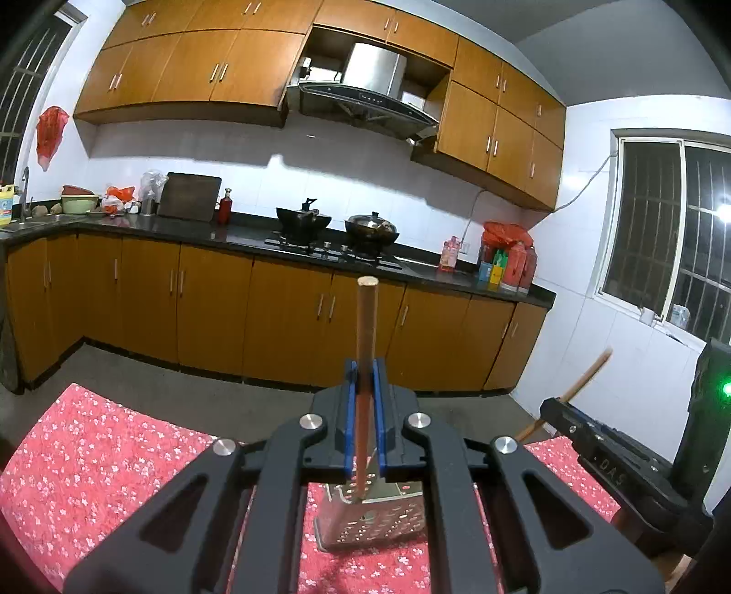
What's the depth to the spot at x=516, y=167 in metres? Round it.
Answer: 1.6
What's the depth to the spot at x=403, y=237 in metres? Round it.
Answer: 1.9
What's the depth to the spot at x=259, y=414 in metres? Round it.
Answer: 1.2
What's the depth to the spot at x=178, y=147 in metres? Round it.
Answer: 1.4
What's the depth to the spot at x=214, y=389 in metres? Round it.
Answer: 1.3
